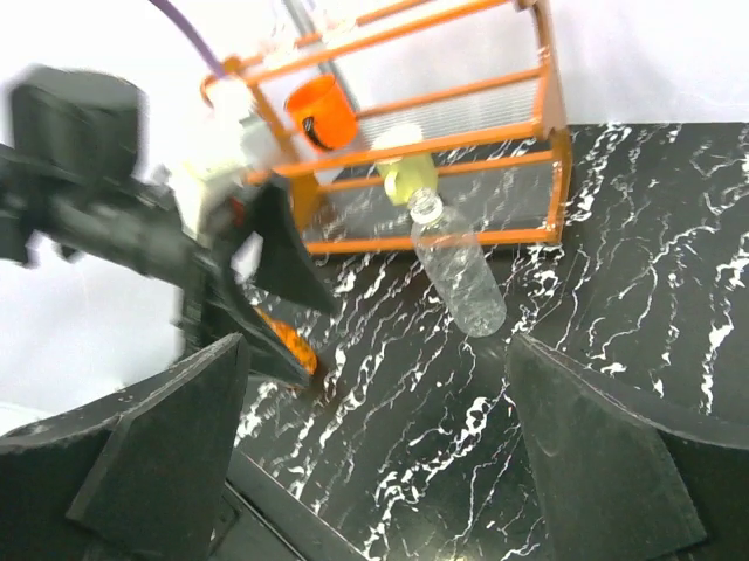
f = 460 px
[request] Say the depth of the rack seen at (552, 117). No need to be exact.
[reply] Approximately 56 centimeters.
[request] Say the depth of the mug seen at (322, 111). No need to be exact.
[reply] Approximately 64 centimeters.
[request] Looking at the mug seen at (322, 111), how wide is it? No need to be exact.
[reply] Approximately 8 centimeters.
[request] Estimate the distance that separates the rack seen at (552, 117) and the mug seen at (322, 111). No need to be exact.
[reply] Approximately 31 centimeters.
